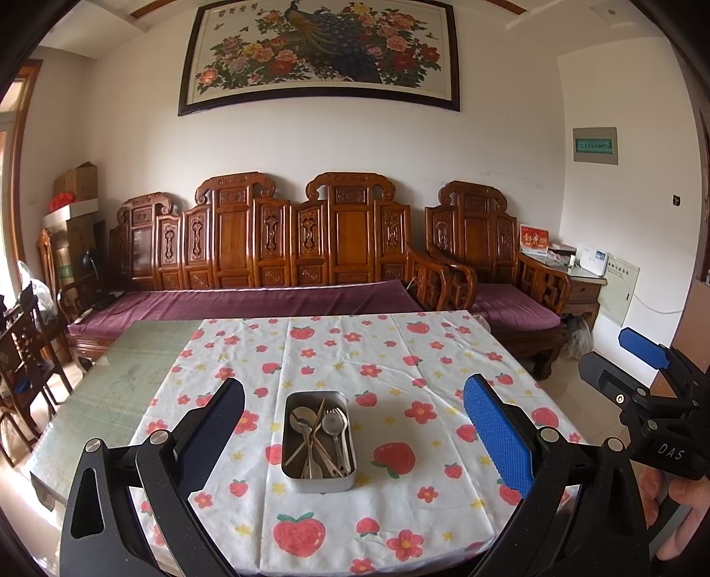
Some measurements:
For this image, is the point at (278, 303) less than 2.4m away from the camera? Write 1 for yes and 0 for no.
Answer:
1
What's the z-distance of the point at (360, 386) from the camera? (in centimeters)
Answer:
63.9cm
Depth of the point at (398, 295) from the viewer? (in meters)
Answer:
1.412m
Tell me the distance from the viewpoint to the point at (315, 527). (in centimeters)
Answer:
31.2cm
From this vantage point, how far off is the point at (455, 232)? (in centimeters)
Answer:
159.7cm
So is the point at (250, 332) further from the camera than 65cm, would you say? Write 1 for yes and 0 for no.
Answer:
1
